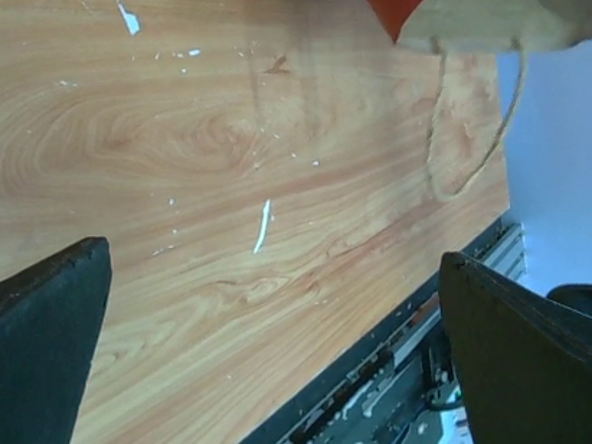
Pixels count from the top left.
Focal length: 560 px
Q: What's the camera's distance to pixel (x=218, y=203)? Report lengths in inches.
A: Around 11.8 inches
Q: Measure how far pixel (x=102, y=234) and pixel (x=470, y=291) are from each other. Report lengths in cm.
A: Around 16.6 centimeters
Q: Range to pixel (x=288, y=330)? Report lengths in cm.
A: Around 35.4 centimeters
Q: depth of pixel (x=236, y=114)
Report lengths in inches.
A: Around 12.3 inches
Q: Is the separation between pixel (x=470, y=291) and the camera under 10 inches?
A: Yes
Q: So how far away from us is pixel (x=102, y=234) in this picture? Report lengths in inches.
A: Around 9.4 inches
